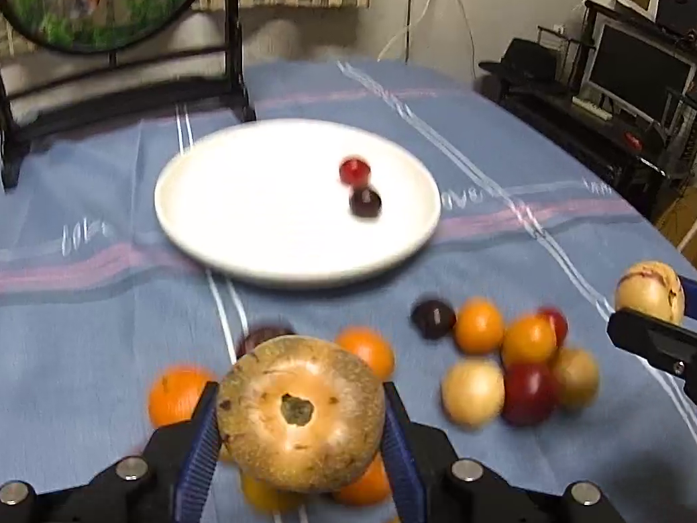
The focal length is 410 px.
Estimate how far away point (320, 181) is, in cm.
41.4
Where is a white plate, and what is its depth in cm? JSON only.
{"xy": [255, 200], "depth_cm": 38.8}
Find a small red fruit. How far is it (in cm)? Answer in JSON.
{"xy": [355, 173], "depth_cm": 39.4}
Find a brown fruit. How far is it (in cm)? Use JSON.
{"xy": [299, 409], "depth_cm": 10.0}
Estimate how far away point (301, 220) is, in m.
0.37
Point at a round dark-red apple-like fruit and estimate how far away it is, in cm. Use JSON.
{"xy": [530, 382], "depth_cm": 21.2}
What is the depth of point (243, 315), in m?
0.28
